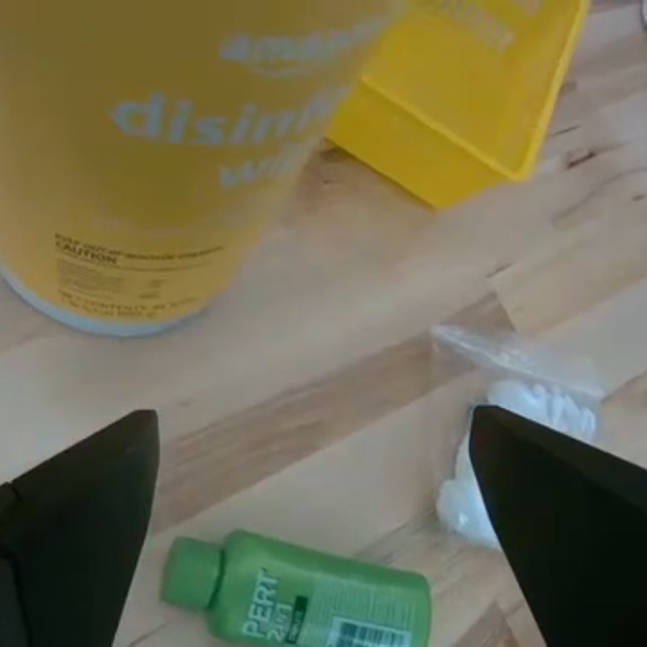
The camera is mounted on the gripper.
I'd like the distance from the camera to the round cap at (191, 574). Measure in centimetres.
Roughly 20 cm from the viewpoint.
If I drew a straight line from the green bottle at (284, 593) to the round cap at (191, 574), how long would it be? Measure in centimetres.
Approximately 3 cm.
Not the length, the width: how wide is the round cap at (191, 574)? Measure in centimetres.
Approximately 2 cm.
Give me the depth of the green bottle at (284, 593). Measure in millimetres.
Around 204 mm.
